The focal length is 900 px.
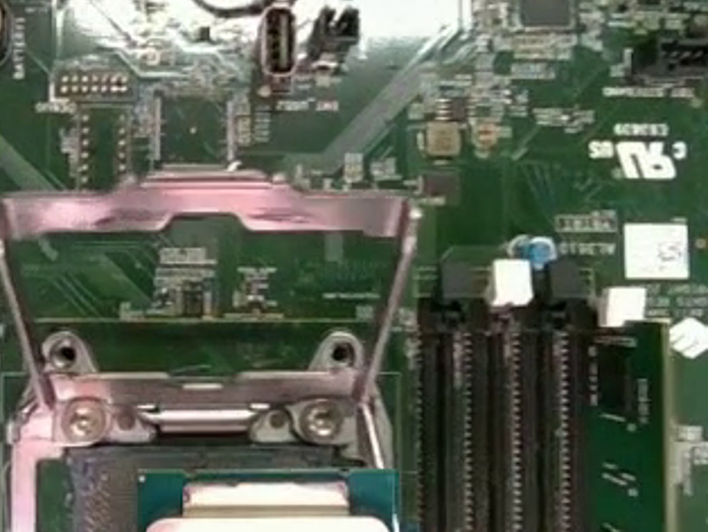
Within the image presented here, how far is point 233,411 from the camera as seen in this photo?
174mm

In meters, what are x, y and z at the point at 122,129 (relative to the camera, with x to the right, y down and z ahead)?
(-0.047, -0.028, 0.177)

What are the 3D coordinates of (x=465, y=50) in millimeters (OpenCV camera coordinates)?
(23, -45, 191)

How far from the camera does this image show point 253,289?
18.1 cm

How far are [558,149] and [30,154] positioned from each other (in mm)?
109

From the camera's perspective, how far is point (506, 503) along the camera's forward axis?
186 millimetres

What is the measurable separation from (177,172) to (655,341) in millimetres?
94

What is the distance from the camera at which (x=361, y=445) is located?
0.181 metres

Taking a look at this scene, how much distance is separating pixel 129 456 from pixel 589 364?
9.2cm

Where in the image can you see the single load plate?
(201, 199)

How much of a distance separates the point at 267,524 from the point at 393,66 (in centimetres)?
9.5

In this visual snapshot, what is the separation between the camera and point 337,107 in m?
0.186

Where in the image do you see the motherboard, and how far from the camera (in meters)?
(512,77), 0.193 meters

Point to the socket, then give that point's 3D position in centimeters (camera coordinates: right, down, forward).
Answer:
(89, 512), at (-5.1, 4.8, 16.9)

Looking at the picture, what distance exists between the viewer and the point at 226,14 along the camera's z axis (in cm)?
18.2

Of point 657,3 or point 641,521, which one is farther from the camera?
point 657,3

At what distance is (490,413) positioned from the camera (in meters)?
0.186

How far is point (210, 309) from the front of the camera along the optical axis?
7.05 inches

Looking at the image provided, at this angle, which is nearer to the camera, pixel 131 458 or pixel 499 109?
pixel 131 458
